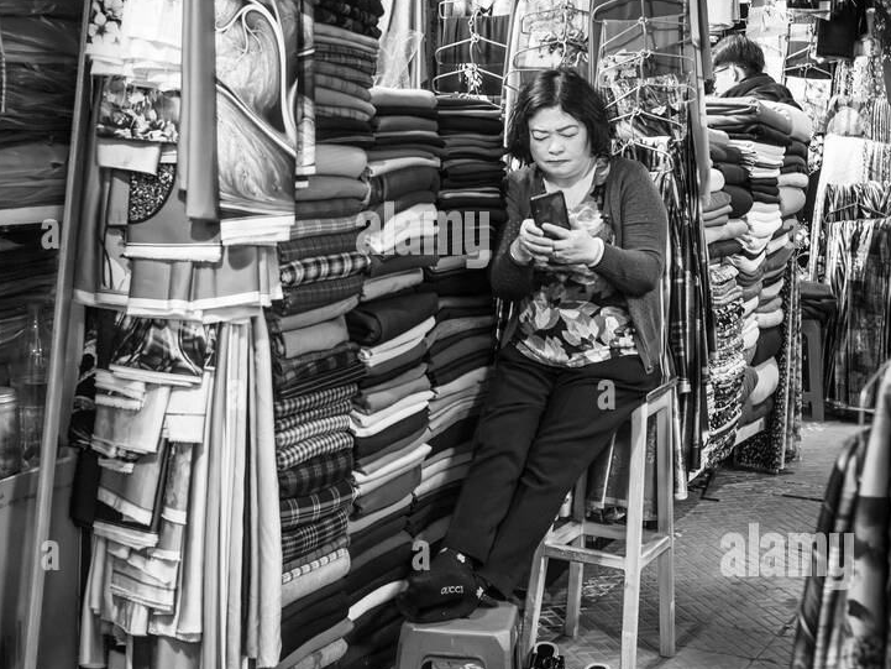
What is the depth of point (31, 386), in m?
2.822
